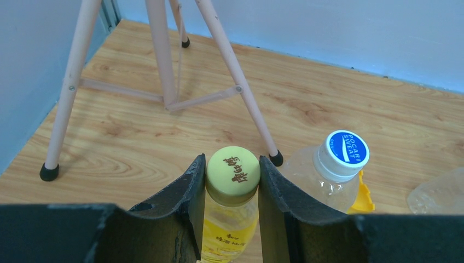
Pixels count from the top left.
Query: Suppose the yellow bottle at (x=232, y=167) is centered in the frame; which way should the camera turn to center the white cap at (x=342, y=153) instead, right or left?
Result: right
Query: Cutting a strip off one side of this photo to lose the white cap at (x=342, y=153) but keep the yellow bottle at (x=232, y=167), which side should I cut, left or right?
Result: right
